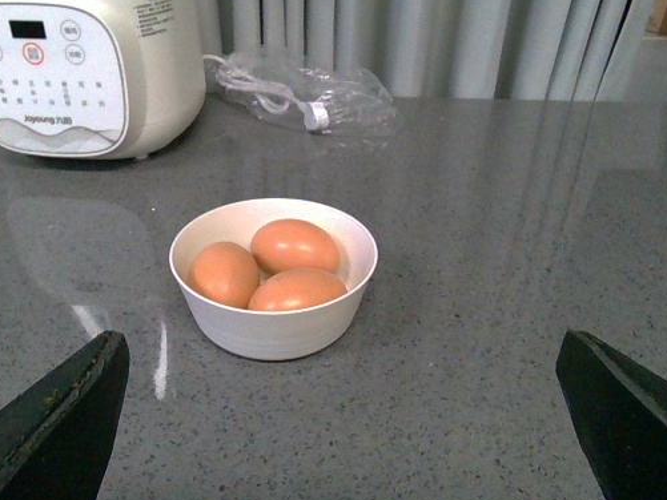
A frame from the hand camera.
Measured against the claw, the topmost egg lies left.
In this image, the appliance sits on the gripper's left.
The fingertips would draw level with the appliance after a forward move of 0.373 metres.
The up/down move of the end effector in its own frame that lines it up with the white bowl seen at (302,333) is 0.114 metres down.
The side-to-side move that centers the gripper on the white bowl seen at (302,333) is 0.002 metres to the left.
